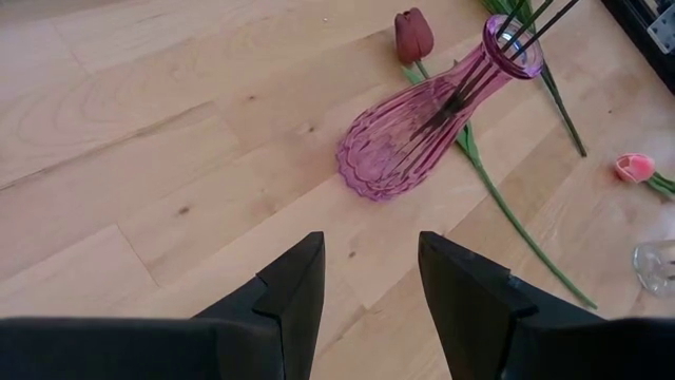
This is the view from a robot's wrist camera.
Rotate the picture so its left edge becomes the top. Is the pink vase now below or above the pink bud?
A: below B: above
B: above
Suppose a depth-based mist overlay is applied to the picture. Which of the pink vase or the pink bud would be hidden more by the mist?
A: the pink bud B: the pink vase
A: the pink bud
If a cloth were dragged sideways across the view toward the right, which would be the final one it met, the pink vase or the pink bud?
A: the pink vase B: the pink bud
B: the pink bud
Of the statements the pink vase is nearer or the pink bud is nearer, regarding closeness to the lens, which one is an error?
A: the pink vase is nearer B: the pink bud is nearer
B: the pink bud is nearer
